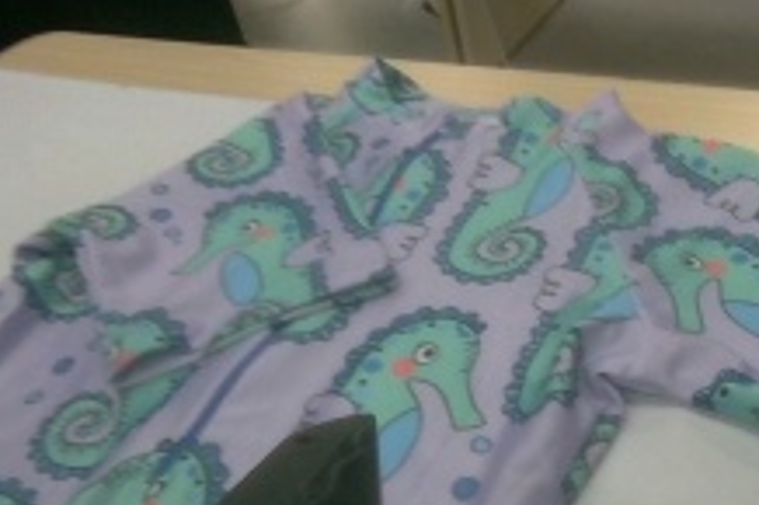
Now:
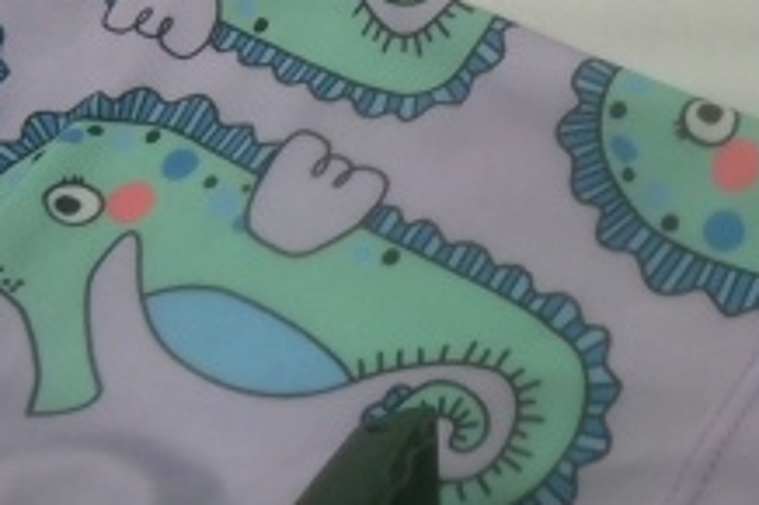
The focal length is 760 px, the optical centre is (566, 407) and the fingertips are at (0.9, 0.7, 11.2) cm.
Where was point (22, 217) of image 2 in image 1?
[669, 262]
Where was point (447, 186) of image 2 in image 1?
out of view
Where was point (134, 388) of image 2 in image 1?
[720, 330]
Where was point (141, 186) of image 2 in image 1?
[720, 262]
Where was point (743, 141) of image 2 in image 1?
out of view
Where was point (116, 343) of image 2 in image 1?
[711, 314]
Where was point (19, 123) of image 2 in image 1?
[663, 231]
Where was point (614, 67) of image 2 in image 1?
out of view
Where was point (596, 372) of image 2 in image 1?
out of view
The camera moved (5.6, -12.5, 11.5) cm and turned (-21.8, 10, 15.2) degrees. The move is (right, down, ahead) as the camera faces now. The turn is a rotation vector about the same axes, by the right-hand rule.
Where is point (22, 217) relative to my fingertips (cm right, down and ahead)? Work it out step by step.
In image 1: (669, 262)
Lens distortion: small
Corrected for the turn = (669, 262) rotated by (21.8, -10, -15.2) degrees = (450, -83)
Parallax in x = 450 − 22 = 428 px
Pixels from centre = 450 − 566 = -116 px
Depth = (focal length × move right − pixels from centre × move ahead) ÷ parallax = (760 × 5.6 − (-116) × 11.5) ÷ 428 = (4256 − (-1334)) ÷ 428 = 5590 ÷ 428 = 13.1 cm
Right of the camera = (x − centre x) × depth ÷ focal length = (22 − 566) × 13.1 ÷ 760 = -9.4 cm
Down from the camera = (y − centre y) × depth ÷ focal length = (217 − 407) × 13.1 ÷ 760 = -3.3 cm
From the fingertips = (right, down, depth) − fingertips = (-9.4, -3.3, 13.1) − (0.9, 0.7, 11.2) = (-10.3, -4.0, 1.9) cm
Between the fingers? no
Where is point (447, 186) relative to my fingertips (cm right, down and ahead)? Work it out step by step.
In image 1: out of view, so can't triangulate
Depth ≈ 12.8 cm
Right of the camera = (x − centre x) × depth ÷ focal length = (447 − 566) × 12.8 ÷ 760 = -2.0 cm
Down from the camera = (y − centre y) × depth ÷ focal length = (186 − 407) × 12.8 ÷ 760 = -3.7 cm
From the fingertips = (right, down, depth) − fingertips = (-2.0, -3.7, 12.8) − (0.9, 0.7, 11.2) = (-2.9, -4.4, 1.6) cm
Between the fingers? no
